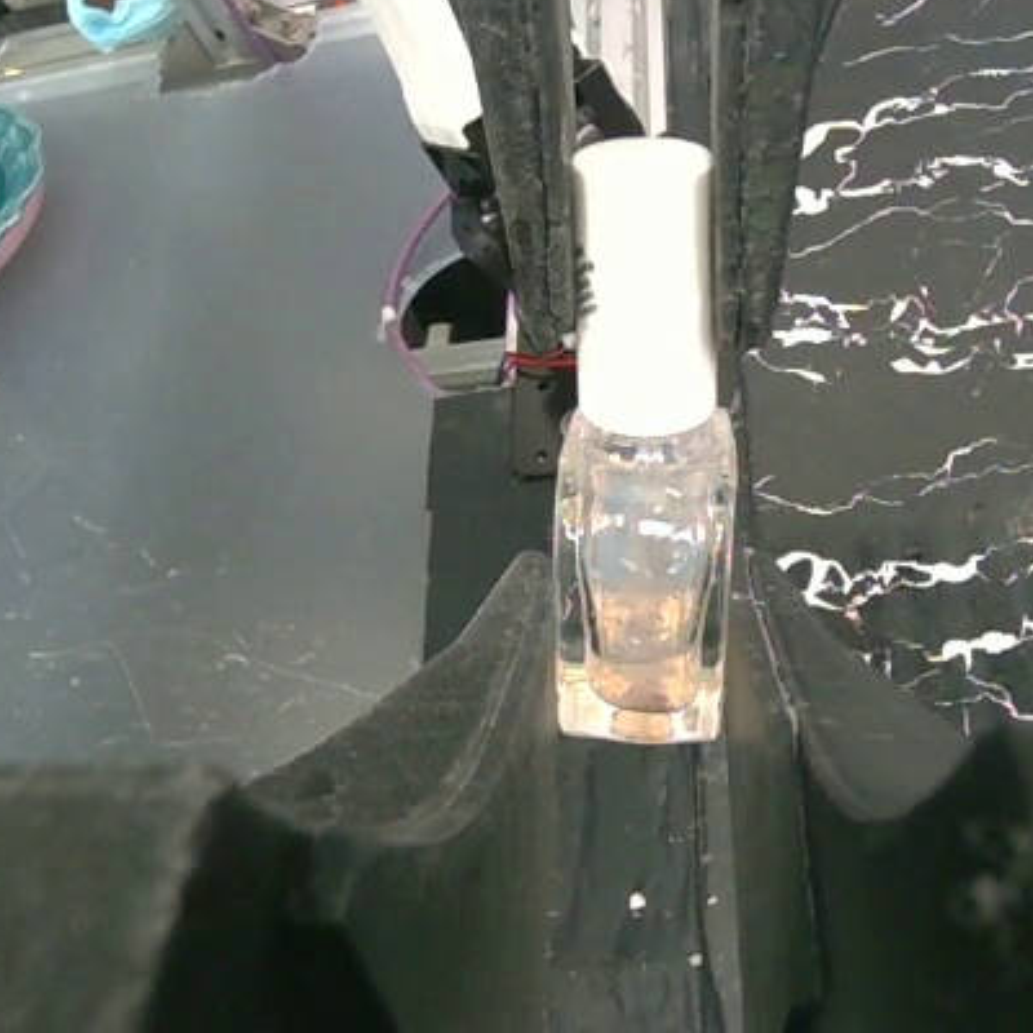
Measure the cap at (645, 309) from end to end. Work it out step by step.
Physical size ≈ 3.3 cm
Endpoints: (641, 137), (648, 434)
Size in pixels = sqrt((648 - 641)^2 + (434 - 137)^2) = 297 px
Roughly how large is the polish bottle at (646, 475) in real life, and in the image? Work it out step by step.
Physical size ≈ 7.1 cm
Endpoints: (632, 742), (665, 141)
Size in pixels = sqrt((665 - 632)^2 + (742 - 141)^2) = 602 px
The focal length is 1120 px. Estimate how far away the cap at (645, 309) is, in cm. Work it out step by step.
Distance from the camera = focal length * physical size / size in pixels = 1120 * 3.3 / 297 = 12.4 cm
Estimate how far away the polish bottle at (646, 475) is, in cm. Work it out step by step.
Distance from the camera = focal length * physical size / size in pixels = 1120 * 7.1 / 602 = 13.2 cm
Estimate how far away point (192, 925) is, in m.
0.037
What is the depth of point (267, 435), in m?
0.580
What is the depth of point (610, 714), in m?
0.135
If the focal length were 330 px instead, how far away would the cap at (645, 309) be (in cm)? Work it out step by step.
Distance from the camera = focal length * physical size / size in pixels = 330 * 3.3 / 297 = 3.7 cm
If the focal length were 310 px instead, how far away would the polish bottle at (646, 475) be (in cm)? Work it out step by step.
Distance from the camera = focal length * physical size / size in pixels = 310 * 7.1 / 602 = 3.7 cm
